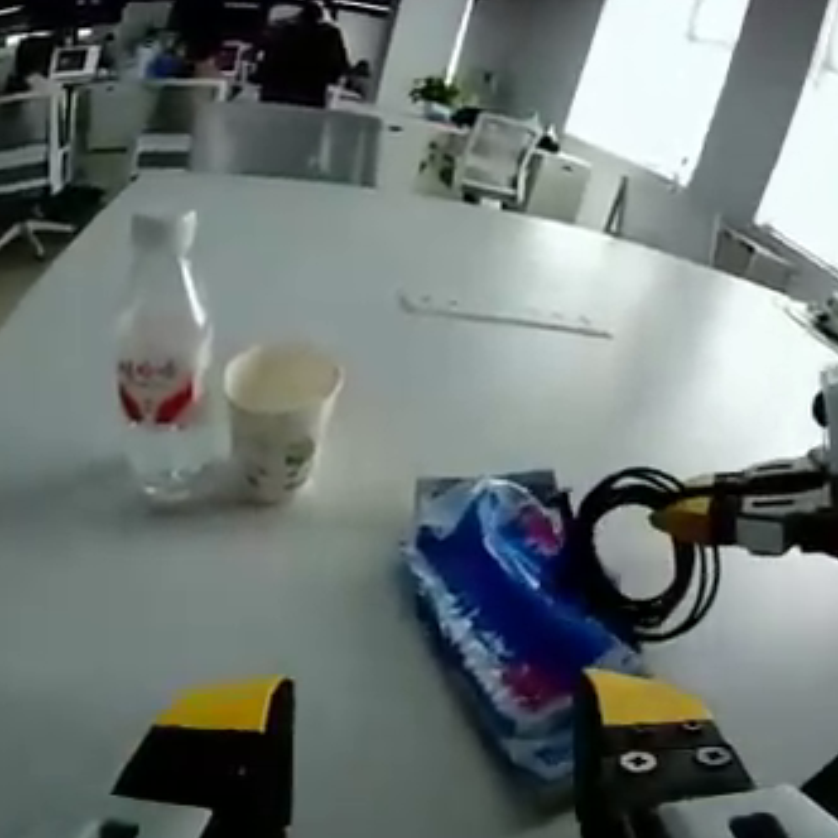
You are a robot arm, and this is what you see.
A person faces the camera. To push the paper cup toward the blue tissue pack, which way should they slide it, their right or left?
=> Left.
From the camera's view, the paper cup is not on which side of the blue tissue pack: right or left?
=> Right.
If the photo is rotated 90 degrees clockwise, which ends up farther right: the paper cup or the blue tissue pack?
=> The paper cup.
